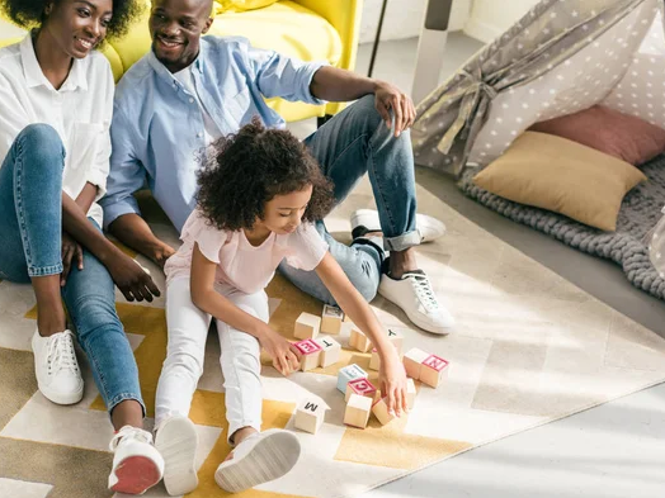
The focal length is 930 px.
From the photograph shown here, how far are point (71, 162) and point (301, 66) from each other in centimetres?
59

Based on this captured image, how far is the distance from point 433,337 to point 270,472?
0.69 meters

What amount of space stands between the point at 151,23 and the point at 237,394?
3.01ft

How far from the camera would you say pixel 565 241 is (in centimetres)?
260

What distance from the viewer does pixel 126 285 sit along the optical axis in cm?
195

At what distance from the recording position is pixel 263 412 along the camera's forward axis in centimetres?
180

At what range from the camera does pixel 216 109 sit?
2216mm

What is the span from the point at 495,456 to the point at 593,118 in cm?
154

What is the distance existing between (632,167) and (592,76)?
31cm

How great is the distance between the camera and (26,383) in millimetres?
1795

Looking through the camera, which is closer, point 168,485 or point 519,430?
point 168,485

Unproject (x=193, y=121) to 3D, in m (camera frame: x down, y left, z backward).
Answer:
(-0.31, 0.33, -2.22)

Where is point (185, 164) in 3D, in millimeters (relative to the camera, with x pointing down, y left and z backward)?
(-202, 348, -2209)

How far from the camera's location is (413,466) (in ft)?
5.61

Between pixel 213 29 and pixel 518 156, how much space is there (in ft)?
3.10

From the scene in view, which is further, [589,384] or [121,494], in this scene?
[589,384]

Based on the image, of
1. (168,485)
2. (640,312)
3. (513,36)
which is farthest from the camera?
(513,36)

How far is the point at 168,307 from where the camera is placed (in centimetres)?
188

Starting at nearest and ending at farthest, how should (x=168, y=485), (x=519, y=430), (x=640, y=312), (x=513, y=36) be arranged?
(x=168, y=485), (x=519, y=430), (x=640, y=312), (x=513, y=36)

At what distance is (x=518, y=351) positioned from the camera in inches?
82.5

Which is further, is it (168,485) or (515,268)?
(515,268)

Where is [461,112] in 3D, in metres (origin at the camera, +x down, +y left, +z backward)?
(-0.42, -0.39, -2.84)

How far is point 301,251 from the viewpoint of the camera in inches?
72.3
